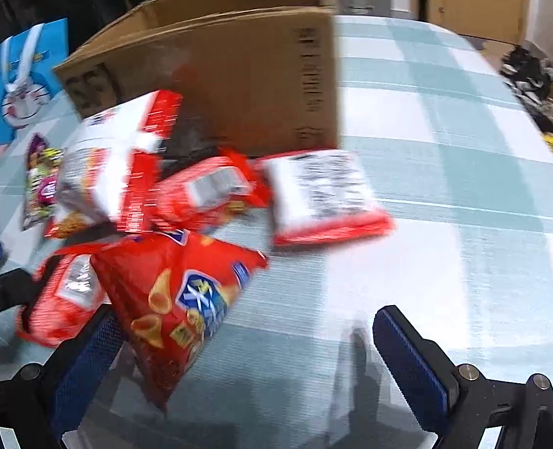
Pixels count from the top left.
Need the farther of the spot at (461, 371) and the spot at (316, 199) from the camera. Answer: the spot at (316, 199)
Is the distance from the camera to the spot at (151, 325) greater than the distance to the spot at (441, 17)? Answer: nope
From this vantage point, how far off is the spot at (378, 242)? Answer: ~7.0 inches
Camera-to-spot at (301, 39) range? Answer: ~5.6 inches
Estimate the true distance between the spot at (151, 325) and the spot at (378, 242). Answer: ~5.3 inches
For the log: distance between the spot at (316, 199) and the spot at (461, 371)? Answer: ~4.7 inches
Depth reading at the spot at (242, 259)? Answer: ~5.9 inches
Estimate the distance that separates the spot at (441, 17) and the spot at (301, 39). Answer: ~108.4 inches
